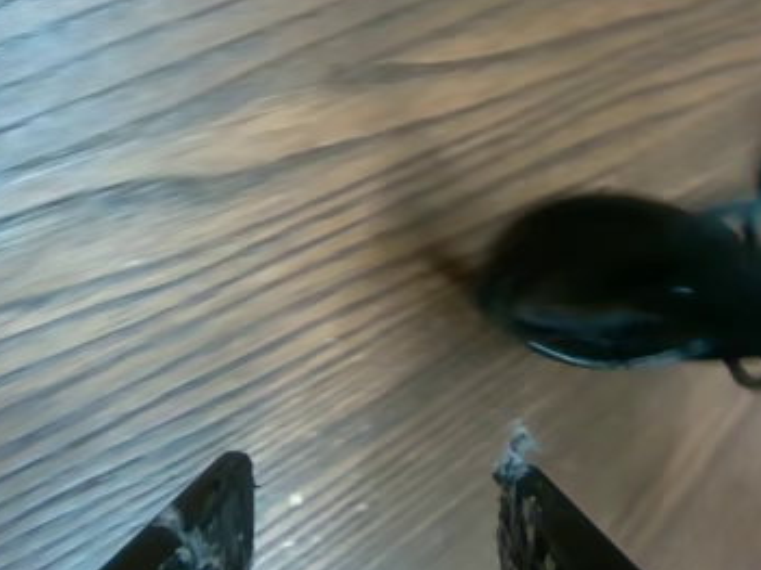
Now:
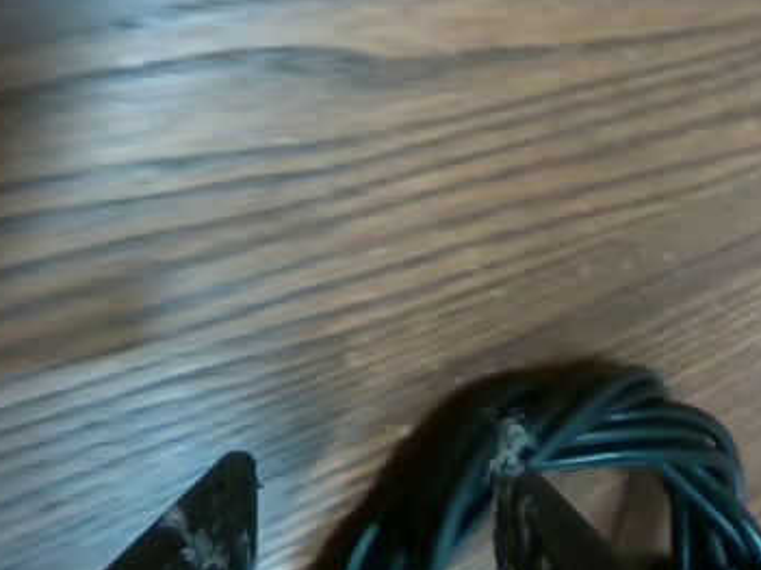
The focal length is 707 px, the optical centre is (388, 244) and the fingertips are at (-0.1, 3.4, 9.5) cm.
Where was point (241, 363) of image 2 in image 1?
[127, 466]
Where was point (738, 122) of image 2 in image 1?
[548, 169]
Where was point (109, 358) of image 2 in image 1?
out of view
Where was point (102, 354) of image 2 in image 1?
out of view
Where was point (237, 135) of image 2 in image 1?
[87, 267]
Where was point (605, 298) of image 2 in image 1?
[462, 341]
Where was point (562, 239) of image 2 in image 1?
[410, 299]
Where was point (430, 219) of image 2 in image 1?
[281, 305]
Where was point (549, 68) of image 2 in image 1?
[365, 156]
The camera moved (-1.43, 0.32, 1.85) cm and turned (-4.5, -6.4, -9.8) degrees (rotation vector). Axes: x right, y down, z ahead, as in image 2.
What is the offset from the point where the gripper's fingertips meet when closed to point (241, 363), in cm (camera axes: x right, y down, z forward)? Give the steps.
In image 1: (127, 466)
Lens distortion: small
With the camera's turn undone = (127, 466) rotated by (4.5, 6.4, 9.8) degrees = (190, 362)
Disparity in x = 190 - 241 = -51 px
Pixels from centre = 190 - 388 = -198 px
Depth = (focal length × move right - pixels from centre × move ahead) / disparity = (707 × (-1.43) - (-198) × 1.85) / (-51) = (-1011.01 - (-366.3)) / (-51) = -644.71 / (-51) = 12.6 cm
Right of the camera = (x - centre x) × depth / focal length = (241 - 388) × 12.6 / 707 = -2.6 cm
Down from the camera = (y - centre y) × depth / focal length = (363 - 244) × 12.6 / 707 = 2.1 cm
Offset = (right, down, depth) - fingertips = (-2.6, 2.1, 12.6) - (-0.1, 3.4, 9.5) = (-2.5, -1.3, 3.1) cm
Would closing now pinch that exact spot? no
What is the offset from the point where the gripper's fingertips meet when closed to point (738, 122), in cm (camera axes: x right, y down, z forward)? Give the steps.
In image 1: (548, 169)
Lens distortion: small
With the camera's turn undone = (548, 169) rotated by (4.5, 6.4, 9.8) degrees = (651, 146)
Disparity in x = 651 - 738 = -87 px
Pixels from centre = 651 - 388 = 263 px
Depth = (focal length × move right - pixels from centre × move ahead) / disparity = (707 × (-1.43) - 263 × 1.85) / (-87) = (-1011.01 - 486.55) / (-87) = -1497.56 / (-87) = 17.2 cm
Right of the camera = (x - centre x) × depth / focal length = (738 - 388) × 17.2 / 707 = 8.5 cm
Down from the camera = (y - centre y) × depth / focal length = (122 - 244) × 17.2 / 707 = -3.0 cm
Offset = (right, down, depth) - fingertips = (8.5, -3.0, 17.2) - (-0.1, 3.4, 9.5) = (8.6, -6.4, 7.7) cm
Would closing now pinch that exact spot? no
